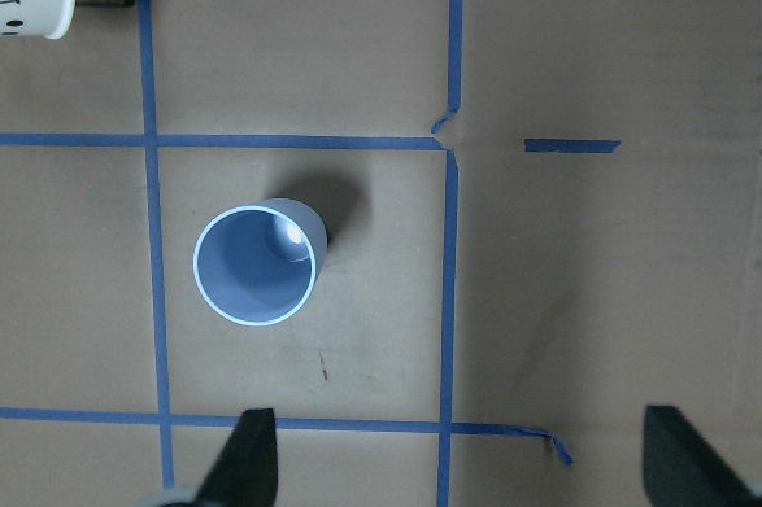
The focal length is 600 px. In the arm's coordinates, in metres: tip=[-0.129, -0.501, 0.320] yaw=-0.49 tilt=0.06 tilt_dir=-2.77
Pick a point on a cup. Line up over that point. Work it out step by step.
Cup: pixel (261, 253)
Where the gripper would land: (446, 210)
Gap right in the picture ≈ -0.147 m
Gap up in the picture ≈ -0.032 m
Picture right, in the arm's axes = (cos(yaw), sin(yaw)) = (cos(-0.49), sin(-0.49)) = (0.882, -0.471)
Picture up, in the arm's axes = (-sin(yaw), cos(yaw)) = (0.471, 0.882)
Move = gap right × picture right + gap up × picture up = -0.147 × (0.882, -0.471) + (-0.032) × (0.471, 0.882) = (-0.145, 0.041) m
Target = tip + move = (-0.129, -0.501) + (-0.145, 0.041) = (-0.274, -0.460) m
Distance to move = √((-0.145)² + 0.041²) = 0.151 m
Lined up before the move (within 0.02 m)? 0.151 ≥ 0.02, so no
